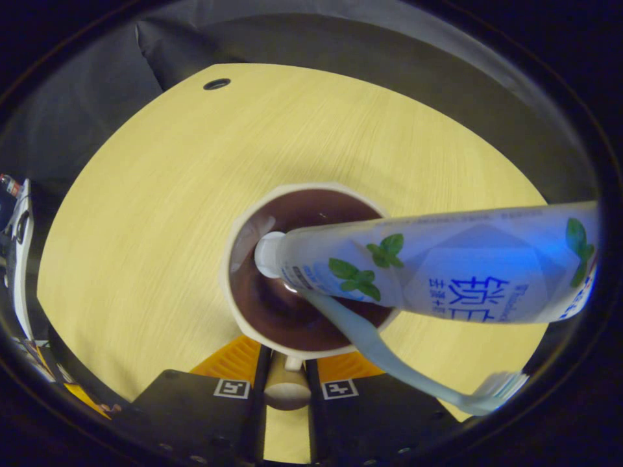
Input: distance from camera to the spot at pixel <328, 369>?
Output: approximately 72 millimeters
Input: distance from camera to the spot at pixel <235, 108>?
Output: approximately 221 millimeters
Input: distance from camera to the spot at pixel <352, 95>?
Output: approximately 259 millimeters
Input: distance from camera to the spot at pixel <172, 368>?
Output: approximately 120 millimeters
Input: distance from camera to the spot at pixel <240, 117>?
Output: approximately 215 millimeters
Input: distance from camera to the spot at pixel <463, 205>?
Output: approximately 212 millimeters
